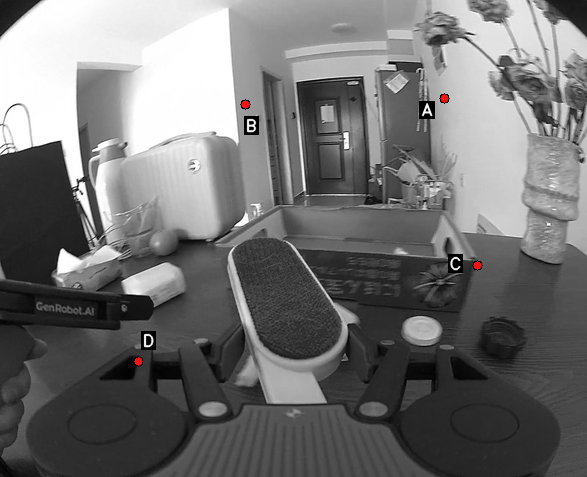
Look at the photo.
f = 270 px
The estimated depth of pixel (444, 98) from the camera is 167.1 centimetres.
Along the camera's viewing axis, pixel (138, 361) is 7.4 centimetres out.
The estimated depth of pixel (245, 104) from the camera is 263.8 centimetres.
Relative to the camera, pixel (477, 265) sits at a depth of 38.4 centimetres.
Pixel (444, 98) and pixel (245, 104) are 205.7 centimetres apart.
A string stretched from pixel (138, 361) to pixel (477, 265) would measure 47.4 centimetres.
